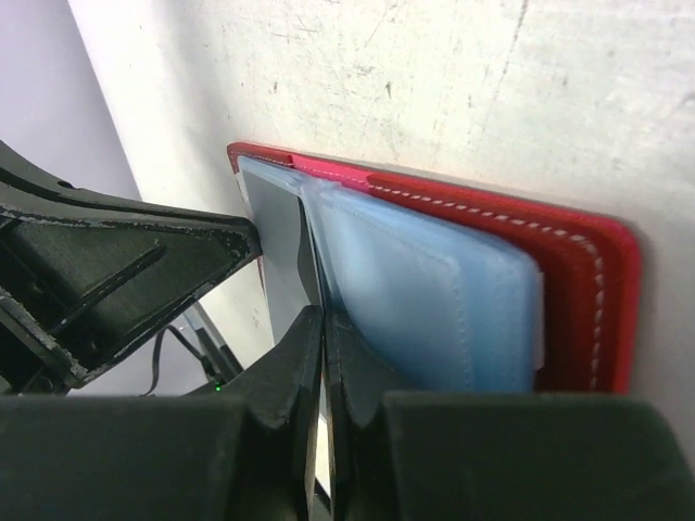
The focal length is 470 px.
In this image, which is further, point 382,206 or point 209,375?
point 209,375

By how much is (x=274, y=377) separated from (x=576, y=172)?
60mm

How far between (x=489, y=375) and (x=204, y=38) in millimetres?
157

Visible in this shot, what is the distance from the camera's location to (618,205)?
0.210ft

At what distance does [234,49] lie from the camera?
153mm

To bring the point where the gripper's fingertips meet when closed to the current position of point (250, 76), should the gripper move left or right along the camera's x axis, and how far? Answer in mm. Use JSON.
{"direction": "left", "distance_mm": 23}

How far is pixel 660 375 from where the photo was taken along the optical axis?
0.225 ft

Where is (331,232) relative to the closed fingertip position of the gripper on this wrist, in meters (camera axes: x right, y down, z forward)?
(0.004, -0.025, -0.026)

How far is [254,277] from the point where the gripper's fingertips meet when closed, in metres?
0.109

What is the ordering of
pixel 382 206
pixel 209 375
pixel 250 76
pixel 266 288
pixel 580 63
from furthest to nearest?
pixel 209 375 > pixel 266 288 > pixel 250 76 > pixel 382 206 > pixel 580 63

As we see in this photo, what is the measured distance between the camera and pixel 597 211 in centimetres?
6.7

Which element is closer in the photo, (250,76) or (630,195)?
(630,195)

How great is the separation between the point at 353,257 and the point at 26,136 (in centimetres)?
57.0

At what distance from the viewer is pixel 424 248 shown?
89mm

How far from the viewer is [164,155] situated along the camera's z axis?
0.335m

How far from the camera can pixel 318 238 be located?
0.131 m

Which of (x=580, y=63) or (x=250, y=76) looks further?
(x=250, y=76)

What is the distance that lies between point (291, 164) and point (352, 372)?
0.078 m

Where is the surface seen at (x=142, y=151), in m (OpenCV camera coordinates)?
(-0.186, -0.099, 0.421)

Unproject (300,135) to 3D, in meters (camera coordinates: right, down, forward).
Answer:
(-0.014, -0.036, 0.136)

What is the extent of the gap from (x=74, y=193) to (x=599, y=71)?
0.184 meters

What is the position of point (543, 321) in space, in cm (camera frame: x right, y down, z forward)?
(3.2, 1.0, 7.8)

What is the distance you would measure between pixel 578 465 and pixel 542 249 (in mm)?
48

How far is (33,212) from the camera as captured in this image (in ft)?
0.513

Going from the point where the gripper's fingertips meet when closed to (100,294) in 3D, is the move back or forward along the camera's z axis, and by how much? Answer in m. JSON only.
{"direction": "forward", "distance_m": 0.024}

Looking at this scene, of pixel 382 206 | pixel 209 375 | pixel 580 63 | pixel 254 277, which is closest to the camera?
pixel 580 63

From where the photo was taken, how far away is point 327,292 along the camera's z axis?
13.8 cm
